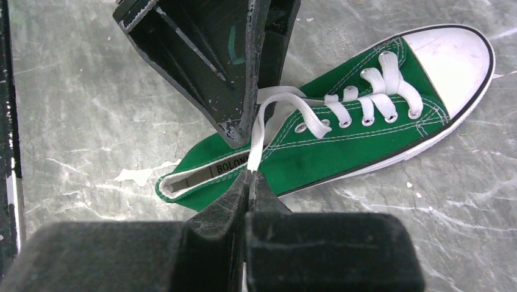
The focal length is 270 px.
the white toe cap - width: 5 centimetres
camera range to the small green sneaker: 19 centimetres
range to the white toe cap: 18 centimetres
